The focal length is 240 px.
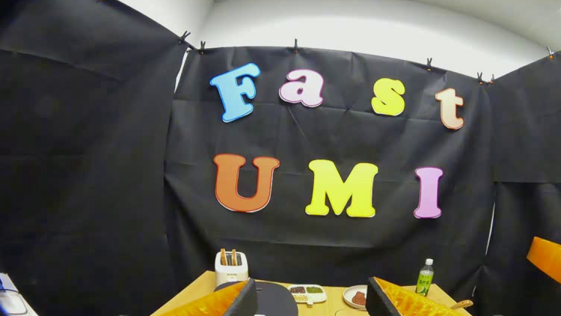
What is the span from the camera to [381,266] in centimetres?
97.5

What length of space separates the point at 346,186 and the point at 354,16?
1465 millimetres

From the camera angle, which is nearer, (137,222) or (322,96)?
(137,222)

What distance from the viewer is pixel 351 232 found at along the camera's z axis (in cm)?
102.3

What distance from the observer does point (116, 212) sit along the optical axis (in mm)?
809

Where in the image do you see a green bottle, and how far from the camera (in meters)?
(424, 278), 0.648 meters

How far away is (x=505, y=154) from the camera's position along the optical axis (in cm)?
83.7

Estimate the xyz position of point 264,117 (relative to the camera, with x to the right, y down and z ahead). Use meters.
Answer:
(-0.082, -0.223, 1.161)

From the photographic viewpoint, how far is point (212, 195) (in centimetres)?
110.7

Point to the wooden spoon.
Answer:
[462,304]

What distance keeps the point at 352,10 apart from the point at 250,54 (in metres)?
0.998

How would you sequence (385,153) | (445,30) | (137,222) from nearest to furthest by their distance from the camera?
1. (137,222)
2. (385,153)
3. (445,30)

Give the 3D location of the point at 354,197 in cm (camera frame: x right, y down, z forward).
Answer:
(33.9, 20.5, 105.0)

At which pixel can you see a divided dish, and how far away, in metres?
(308, 293), 0.764 metres

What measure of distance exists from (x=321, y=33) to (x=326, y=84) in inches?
25.89

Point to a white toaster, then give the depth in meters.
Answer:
[230, 266], 0.714 meters

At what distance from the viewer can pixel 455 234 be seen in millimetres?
872

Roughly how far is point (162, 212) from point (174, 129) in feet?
1.555

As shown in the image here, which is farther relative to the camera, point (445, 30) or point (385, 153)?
point (445, 30)

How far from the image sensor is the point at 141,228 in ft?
3.033

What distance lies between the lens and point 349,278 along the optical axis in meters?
0.981
